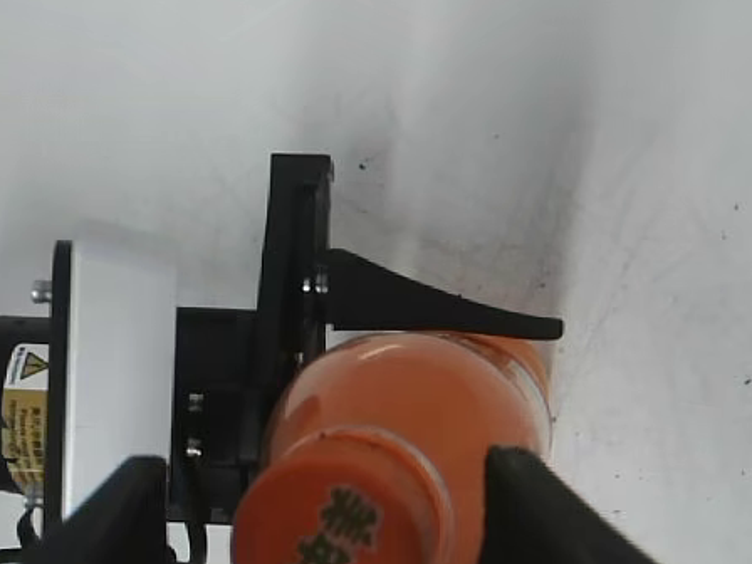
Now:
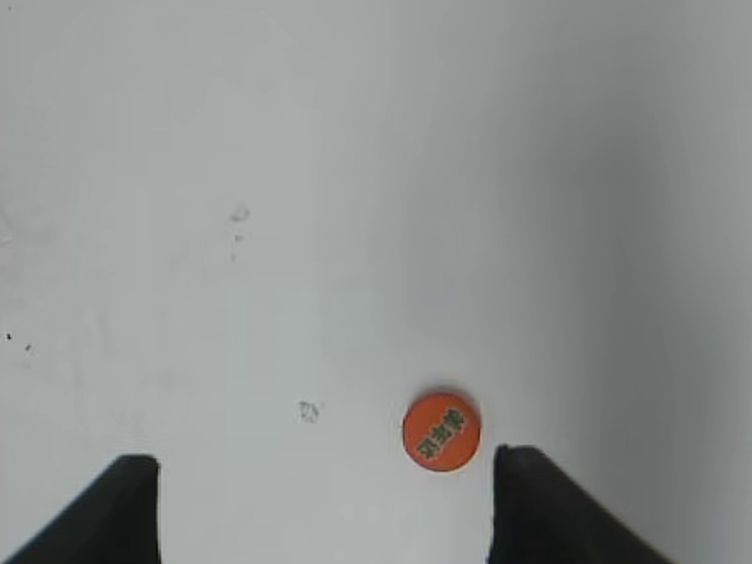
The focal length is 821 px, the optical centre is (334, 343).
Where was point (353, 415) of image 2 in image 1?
out of view
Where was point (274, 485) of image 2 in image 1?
out of view
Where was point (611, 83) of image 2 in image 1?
out of view
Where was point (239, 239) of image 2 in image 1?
out of view
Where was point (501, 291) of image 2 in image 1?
out of view
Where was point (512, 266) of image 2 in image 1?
out of view
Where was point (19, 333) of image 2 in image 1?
out of view
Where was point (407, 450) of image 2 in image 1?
out of view
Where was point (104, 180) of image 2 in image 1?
out of view
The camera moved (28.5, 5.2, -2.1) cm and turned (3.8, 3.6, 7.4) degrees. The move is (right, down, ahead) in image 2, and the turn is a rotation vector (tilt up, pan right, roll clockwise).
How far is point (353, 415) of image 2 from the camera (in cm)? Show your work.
In image 1: out of view, so can't triangulate
Depth by eye ~ 32.0 cm
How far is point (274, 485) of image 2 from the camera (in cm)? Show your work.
In image 1: out of view, so can't triangulate
Depth by eye ~ 32.7 cm
